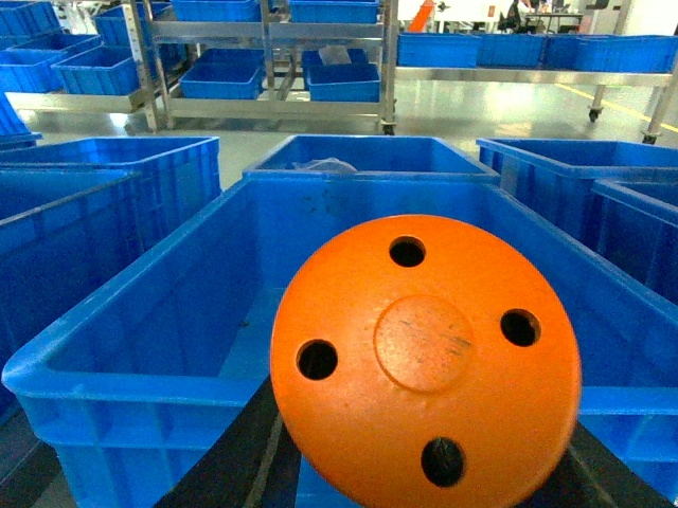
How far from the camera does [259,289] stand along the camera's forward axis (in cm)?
57.7

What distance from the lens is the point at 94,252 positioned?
1.605 feet

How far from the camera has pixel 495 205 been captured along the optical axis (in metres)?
0.502

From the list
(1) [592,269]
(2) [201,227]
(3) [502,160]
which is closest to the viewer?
(1) [592,269]

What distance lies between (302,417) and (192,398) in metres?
0.110

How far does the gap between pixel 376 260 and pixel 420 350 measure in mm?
16

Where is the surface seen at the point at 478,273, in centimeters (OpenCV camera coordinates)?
(2.1, 0.2, 6.7)

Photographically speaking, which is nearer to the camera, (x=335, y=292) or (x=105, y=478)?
(x=335, y=292)

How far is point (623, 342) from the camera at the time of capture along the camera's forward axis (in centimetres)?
25.6

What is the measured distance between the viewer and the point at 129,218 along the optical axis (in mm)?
568

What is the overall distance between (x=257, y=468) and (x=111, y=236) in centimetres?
54.1

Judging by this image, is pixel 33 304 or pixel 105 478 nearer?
pixel 105 478

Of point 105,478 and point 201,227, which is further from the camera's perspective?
point 201,227

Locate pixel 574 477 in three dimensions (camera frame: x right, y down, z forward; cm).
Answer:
(3.4, 3.2, 6.4)

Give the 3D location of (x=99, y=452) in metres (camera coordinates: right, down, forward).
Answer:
(-0.103, 0.079, 0.178)

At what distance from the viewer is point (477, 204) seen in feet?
1.823

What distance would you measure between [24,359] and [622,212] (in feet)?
1.919

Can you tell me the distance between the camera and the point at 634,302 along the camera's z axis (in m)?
0.249

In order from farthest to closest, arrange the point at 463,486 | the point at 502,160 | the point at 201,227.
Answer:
the point at 502,160 > the point at 201,227 > the point at 463,486

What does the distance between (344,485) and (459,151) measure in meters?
0.787

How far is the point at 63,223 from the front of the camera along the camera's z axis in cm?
43.5

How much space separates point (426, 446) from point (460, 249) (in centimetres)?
3.0

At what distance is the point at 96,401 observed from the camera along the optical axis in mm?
169
